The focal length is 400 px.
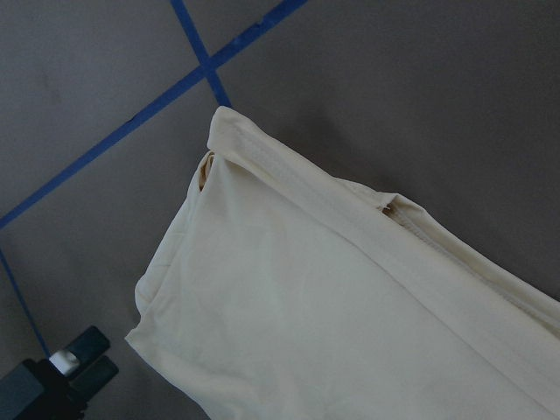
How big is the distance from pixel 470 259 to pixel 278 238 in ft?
0.424

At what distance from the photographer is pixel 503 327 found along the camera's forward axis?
235 mm

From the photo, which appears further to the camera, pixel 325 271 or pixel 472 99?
pixel 325 271

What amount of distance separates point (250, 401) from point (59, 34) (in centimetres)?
37.1

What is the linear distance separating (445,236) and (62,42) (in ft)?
1.207

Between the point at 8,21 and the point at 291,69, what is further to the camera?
the point at 8,21

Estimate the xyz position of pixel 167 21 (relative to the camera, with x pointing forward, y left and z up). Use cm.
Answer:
(31.3, 8.8, 14.5)

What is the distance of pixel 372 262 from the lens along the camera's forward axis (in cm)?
27.1

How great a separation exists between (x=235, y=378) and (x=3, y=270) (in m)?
0.359

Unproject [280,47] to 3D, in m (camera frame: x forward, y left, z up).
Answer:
(0.276, 0.000, 0.110)

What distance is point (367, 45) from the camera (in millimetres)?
251

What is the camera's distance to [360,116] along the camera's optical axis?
0.263 m

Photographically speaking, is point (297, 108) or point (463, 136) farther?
point (297, 108)

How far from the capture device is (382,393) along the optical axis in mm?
289

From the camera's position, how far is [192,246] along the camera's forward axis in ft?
1.097

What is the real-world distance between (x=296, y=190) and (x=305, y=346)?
12.4cm

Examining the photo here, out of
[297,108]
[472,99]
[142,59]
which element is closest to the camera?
[472,99]

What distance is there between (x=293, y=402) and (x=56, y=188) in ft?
1.043

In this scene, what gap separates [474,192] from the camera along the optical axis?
0.242m

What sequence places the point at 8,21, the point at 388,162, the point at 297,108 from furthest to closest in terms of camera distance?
the point at 8,21
the point at 297,108
the point at 388,162

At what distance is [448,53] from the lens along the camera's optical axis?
0.232 m

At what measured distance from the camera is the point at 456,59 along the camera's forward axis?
0.230 meters

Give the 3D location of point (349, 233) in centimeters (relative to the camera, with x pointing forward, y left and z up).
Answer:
(26.8, -4.5, -1.6)
